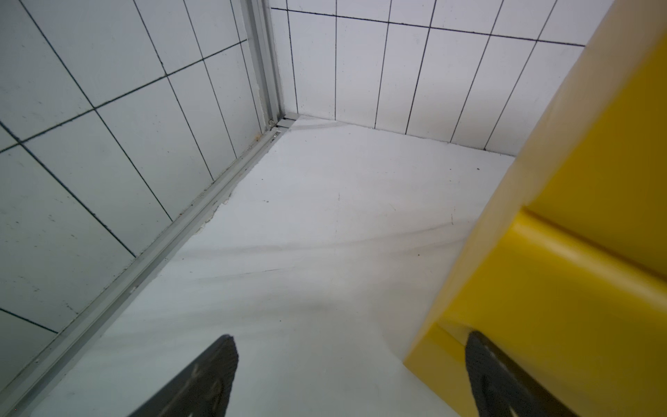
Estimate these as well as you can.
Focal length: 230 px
1. 26 inches — is pixel column 433, row 133 closer than that to the camera?
yes
2. Let me know the depth of pixel column 404, row 47.
13.6 inches
3. Give me the direct distance from pixel column 346, row 108 to pixel column 404, row 47.
5.0 inches
4. Need depth of pixel column 346, row 108 from the camera.
16.8 inches
5. Please identify which of pixel column 236, row 302 and pixel column 114, row 217 is nearest the camera.
pixel column 236, row 302
6. Which is the more distant of pixel column 133, row 365 and pixel column 257, row 193?
pixel column 257, row 193
